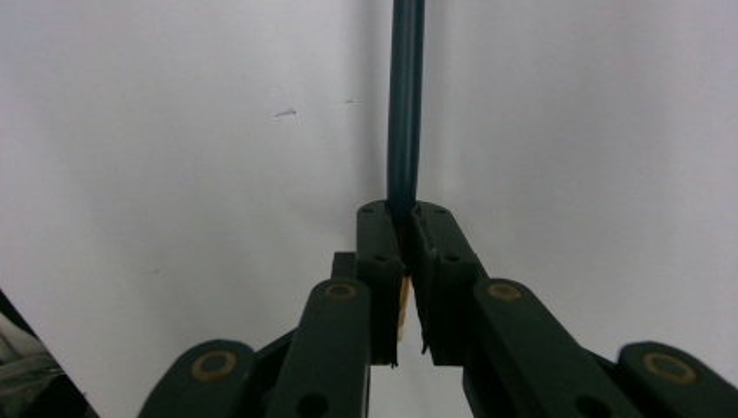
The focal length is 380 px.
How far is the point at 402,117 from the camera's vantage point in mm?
91

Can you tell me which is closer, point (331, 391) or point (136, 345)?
point (331, 391)

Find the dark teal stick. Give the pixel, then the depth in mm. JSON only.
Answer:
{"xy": [404, 105], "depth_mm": 90}

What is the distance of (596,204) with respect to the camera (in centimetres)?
12.1

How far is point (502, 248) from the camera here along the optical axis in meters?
0.126

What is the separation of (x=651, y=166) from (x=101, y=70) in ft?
0.547

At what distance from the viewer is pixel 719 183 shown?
11.8 cm

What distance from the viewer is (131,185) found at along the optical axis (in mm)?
119

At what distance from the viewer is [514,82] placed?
0.108m

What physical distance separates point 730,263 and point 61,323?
235 millimetres

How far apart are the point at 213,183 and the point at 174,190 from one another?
0.013 meters

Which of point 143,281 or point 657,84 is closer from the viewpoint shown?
point 657,84

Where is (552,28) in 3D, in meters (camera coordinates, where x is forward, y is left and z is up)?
(0.103, -0.051, 0.050)

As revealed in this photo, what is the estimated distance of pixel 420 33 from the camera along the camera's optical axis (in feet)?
0.288

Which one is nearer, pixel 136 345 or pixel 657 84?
pixel 657 84

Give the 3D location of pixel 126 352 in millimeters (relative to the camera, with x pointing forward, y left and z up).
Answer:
(140, 90, -53)

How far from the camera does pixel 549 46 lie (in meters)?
0.105

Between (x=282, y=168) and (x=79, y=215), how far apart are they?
0.069 m
